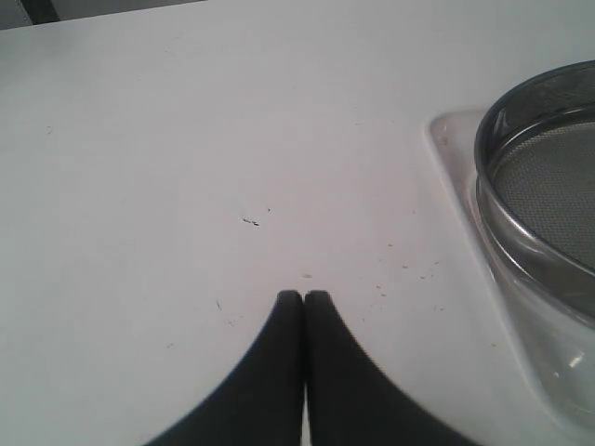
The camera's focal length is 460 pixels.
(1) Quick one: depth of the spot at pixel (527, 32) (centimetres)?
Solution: about 46.9 centimetres
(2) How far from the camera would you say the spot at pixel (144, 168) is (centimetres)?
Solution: about 37.8 centimetres
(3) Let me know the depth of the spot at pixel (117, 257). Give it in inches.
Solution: about 12.1 inches
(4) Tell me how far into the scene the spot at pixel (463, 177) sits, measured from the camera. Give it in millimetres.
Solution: about 325 millimetres
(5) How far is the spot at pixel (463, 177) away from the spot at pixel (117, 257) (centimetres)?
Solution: about 24.5 centimetres
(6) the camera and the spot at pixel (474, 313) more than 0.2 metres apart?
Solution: yes
